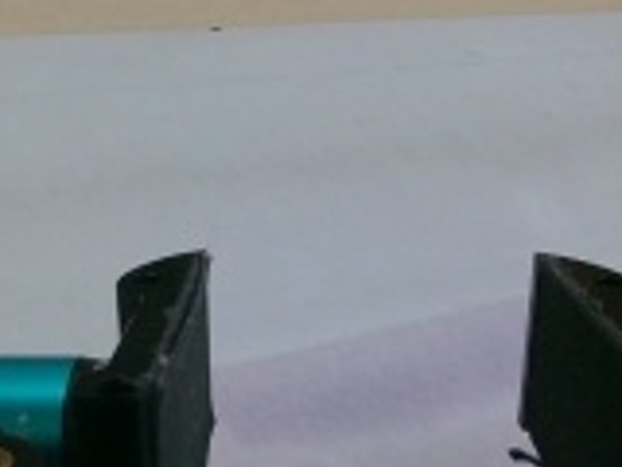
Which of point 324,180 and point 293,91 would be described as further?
point 293,91

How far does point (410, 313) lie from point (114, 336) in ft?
0.237

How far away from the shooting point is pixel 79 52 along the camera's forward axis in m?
0.242

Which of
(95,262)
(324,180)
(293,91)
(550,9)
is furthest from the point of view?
(550,9)

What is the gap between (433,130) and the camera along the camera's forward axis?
0.260m

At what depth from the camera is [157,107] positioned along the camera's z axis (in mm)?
235

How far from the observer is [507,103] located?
27.9 centimetres

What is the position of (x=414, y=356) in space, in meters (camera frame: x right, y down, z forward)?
(0.024, 0.029, 0.199)

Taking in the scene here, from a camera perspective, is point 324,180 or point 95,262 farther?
point 324,180

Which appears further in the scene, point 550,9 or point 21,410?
point 550,9

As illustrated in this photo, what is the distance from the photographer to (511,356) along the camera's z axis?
207 mm

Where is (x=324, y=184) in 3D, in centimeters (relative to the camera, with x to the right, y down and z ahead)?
(0.3, -1.3, 23.1)

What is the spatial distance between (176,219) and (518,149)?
0.114 meters

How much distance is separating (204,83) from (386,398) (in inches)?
4.35

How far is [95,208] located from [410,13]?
175 mm

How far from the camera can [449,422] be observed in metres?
0.189

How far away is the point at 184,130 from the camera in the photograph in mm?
232

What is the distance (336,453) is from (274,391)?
0.019m

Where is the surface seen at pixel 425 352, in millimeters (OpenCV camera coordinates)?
(27, 29, 201)

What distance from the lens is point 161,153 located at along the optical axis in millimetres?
223

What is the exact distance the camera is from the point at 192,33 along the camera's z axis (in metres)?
0.262

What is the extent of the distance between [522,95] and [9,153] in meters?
0.166

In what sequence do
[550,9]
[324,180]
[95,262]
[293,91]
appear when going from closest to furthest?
[95,262] < [324,180] < [293,91] < [550,9]
